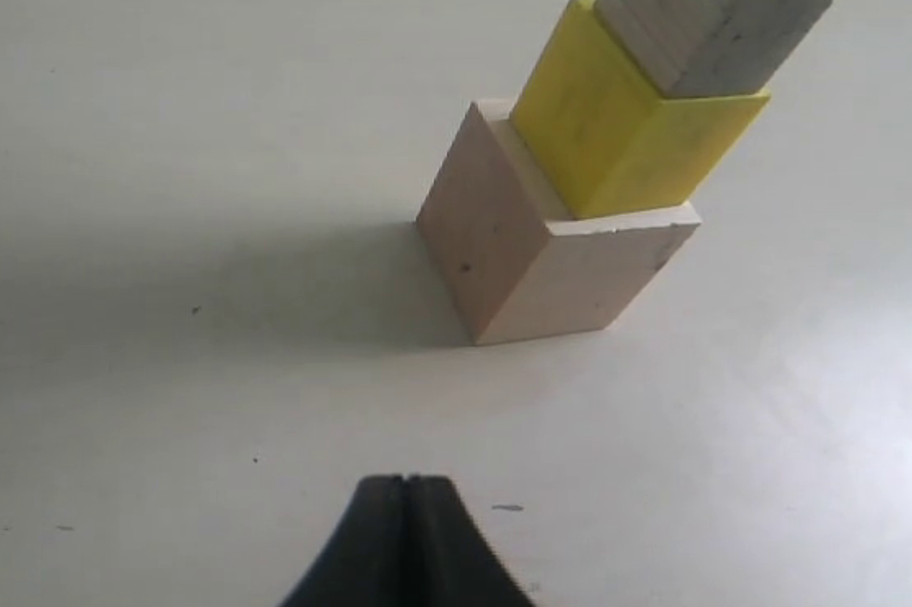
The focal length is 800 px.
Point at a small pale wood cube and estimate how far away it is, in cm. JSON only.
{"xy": [529, 272], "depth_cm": 32.8}
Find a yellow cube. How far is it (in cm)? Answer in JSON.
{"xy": [621, 149], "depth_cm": 29.3}
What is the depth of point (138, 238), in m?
0.345
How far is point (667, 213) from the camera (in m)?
0.339
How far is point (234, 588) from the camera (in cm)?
27.4
